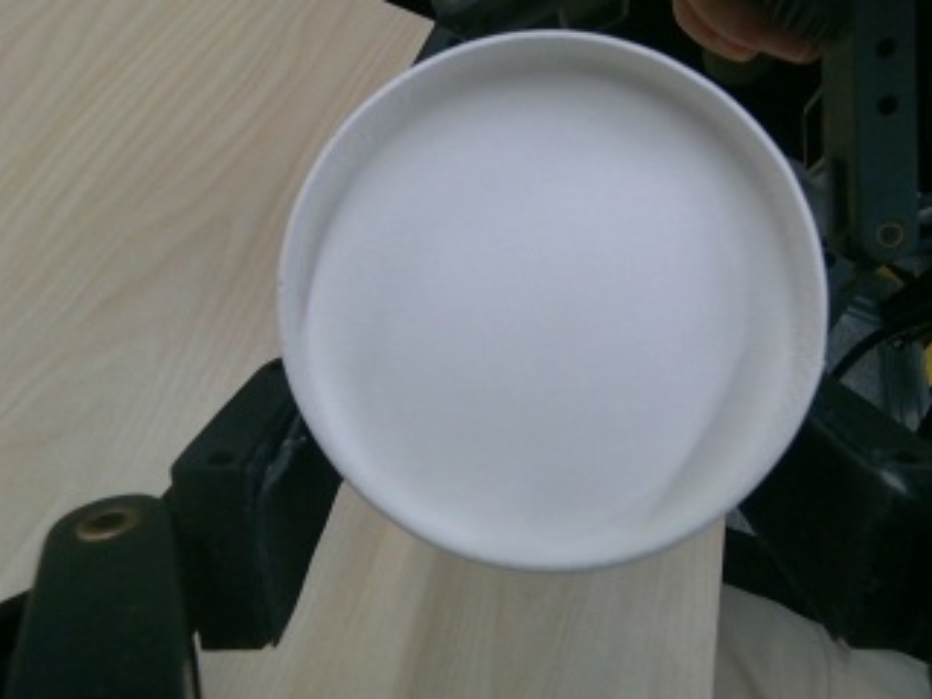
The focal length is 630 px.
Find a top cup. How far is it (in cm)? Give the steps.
Position in the image: (554, 304)
Edges: (281, 301), (825, 301)
Span in the image = 825 - 281 = 544 px
Actual span ≈ 6.5 cm
Distance = focal length × actual span / span in the image = 630 × 6.5 / 544 = 7.5 cm
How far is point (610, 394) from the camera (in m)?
0.08
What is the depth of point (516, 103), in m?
0.08
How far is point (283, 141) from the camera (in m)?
0.30
